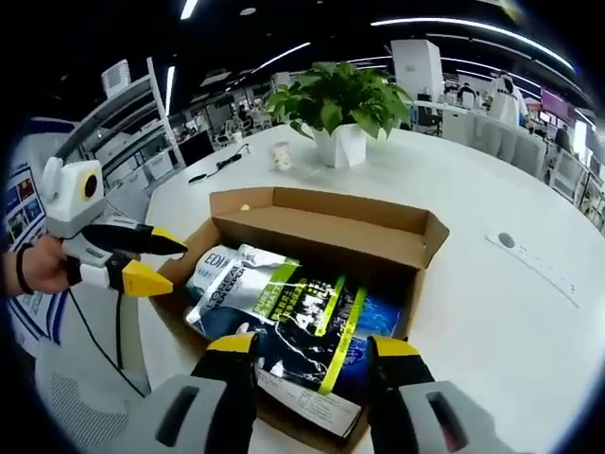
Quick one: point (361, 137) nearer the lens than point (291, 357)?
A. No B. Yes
A
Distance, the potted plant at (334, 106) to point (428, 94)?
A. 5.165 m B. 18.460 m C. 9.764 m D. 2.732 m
A
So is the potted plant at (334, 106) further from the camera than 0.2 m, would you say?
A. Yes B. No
A
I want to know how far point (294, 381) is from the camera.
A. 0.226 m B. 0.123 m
B
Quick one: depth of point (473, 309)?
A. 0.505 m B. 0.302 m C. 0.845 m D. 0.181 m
D
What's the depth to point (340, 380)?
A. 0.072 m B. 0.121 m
B
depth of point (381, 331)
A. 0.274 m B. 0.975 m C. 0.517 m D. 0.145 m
D
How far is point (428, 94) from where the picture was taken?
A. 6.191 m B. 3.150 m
B
